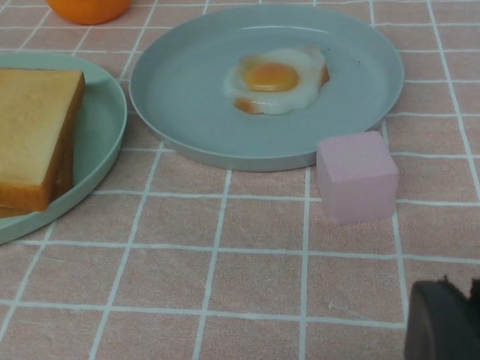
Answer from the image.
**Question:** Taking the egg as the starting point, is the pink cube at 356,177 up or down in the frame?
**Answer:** Down

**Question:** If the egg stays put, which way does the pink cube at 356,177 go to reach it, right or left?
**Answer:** Left

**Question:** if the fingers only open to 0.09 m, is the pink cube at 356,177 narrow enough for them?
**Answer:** Yes

